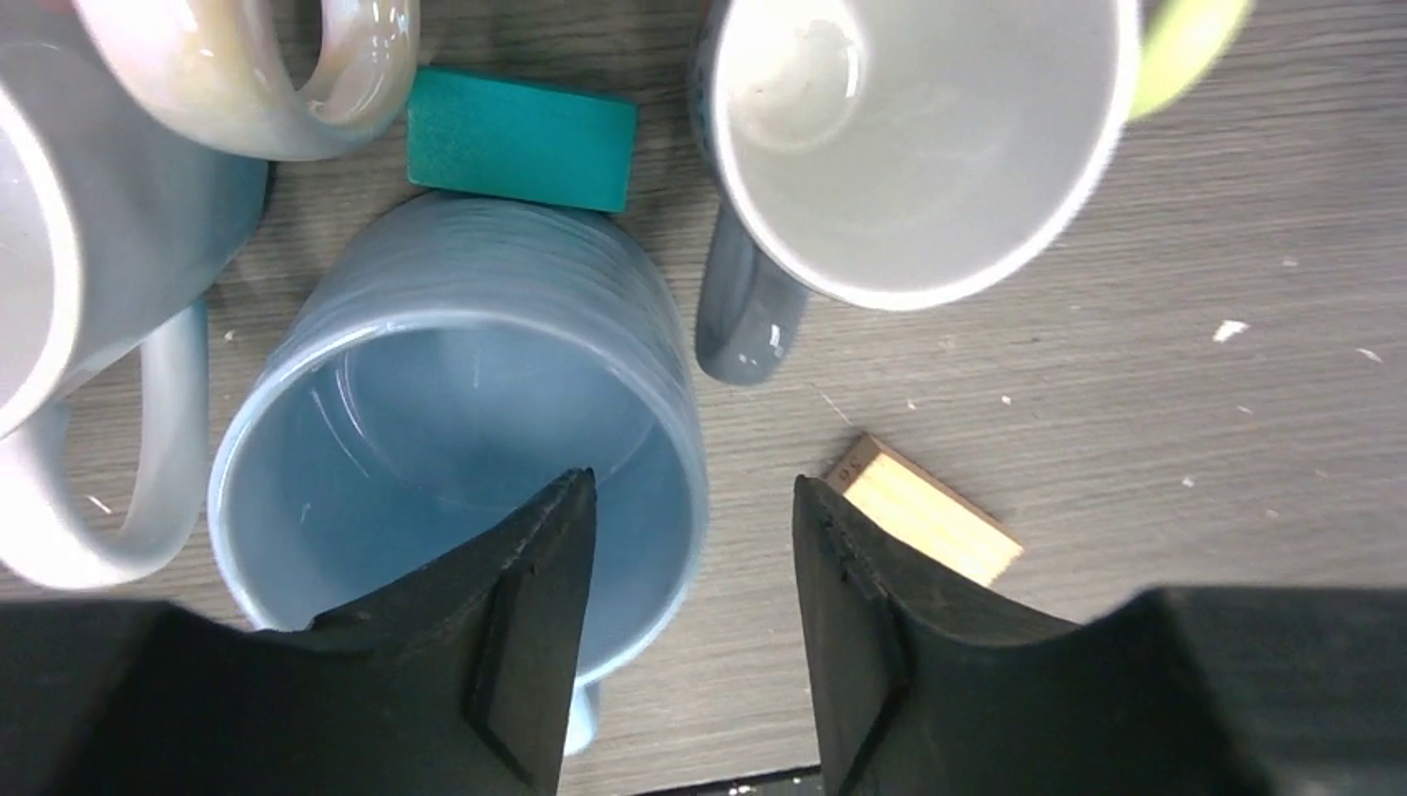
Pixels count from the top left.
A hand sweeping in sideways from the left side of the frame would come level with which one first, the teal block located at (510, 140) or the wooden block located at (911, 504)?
The teal block.
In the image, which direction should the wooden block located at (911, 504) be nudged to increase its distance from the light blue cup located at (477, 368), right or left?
Right.
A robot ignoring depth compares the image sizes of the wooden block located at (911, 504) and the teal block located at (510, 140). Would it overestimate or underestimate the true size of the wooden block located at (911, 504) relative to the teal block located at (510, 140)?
Underestimate.
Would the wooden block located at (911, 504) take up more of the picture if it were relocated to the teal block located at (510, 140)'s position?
Yes.
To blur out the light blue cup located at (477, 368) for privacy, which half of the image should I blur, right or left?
Left.
